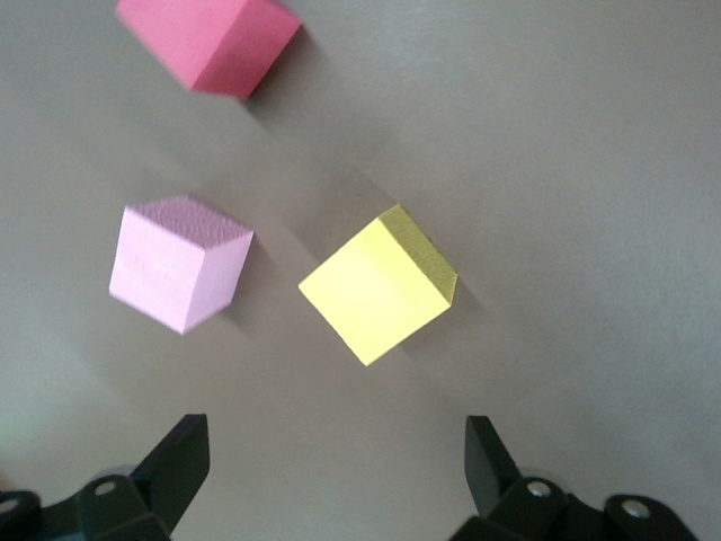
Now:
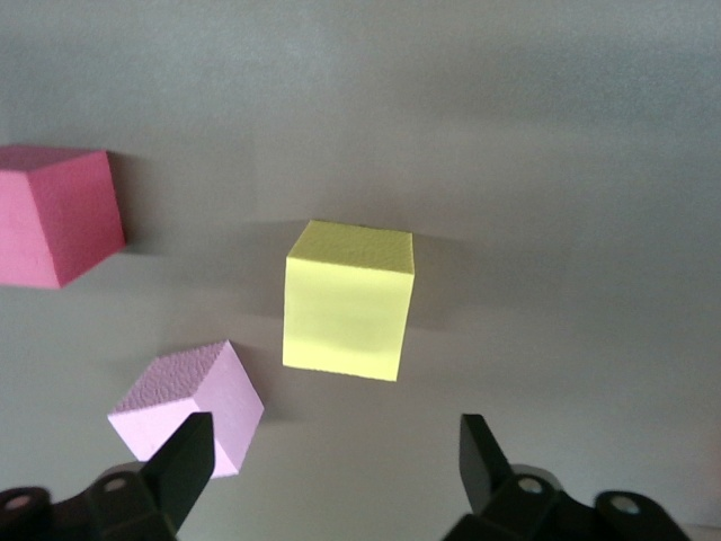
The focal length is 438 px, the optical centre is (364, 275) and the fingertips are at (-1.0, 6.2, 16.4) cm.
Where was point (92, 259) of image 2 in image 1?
[222, 88]
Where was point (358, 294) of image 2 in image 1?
[400, 285]
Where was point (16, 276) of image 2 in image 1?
[166, 53]
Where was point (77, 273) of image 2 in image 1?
[206, 89]
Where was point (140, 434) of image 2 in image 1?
[140, 243]
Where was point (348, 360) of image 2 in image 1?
[348, 323]
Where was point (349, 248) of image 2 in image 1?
[416, 249]
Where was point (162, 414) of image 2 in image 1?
[171, 244]
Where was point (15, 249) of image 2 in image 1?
[186, 33]
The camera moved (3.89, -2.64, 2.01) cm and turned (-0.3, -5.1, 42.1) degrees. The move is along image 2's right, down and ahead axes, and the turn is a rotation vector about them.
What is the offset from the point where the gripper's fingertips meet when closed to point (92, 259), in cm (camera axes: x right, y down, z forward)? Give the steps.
Same point in image 1: (222, 88)
Lens distortion: small
With the camera's turn undone = (222, 88) rotated by (0.3, 5.1, -42.1) degrees = (175, 217)
Shift in x = 175 - 92 = 83 px
Pixels from centre = 175 - 364 = -189 px
Depth = (focal length * move right - pixels from centre * move ahead) / shift = (438 * 3.89 - (-189) * 2.01) / 83 = (1703.82 - (-379.89)) / 83 = 2083.71 / 83 = 25.1 cm
Right of the camera = (x - centre x) * depth / focal length = (92 - 364) * 25.1 / 438 = -15.6 cm
Down from the camera = (y - centre y) * depth / focal length = (259 - 275) * 25.1 / 438 = -0.9 cm
Offset = (right, down, depth) - fingertips = (-15.6, -0.9, 25.1) - (-1.0, 6.2, 16.4) = (-14.6, -7.1, 8.7) cm
If I closed now, would that point be between the fingertips? no
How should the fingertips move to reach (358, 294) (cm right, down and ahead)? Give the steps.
Same point in image 1: (400, 285)
Lens distortion: small
With the camera's turn undone = (400, 285) rotated by (0.3, 5.1, -42.1) degrees = (433, 242)
Shift in x = 433 - 358 = 75 px
Pixels from centre = 433 - 364 = 69 px
Depth = (focal length * move right - pixels from centre * move ahead) / shift = (438 * 3.89 - 69 * 2.01) / 75 = (1703.82 - 138.69) / 75 = 1565.13 / 75 = 20.9 cm
Right of the camera = (x - centre x) * depth / focal length = (358 - 364) * 20.9 / 438 = -0.3 cm
Down from the camera = (y - centre y) * depth / focal length = (294 - 275) * 20.9 / 438 = 0.9 cm
Offset = (right, down, depth) - fingertips = (-0.3, 0.9, 20.9) - (-1.0, 6.2, 16.4) = (0.7, -5.3, 4.5) cm
If I closed now, would that point be between the fingertips? no
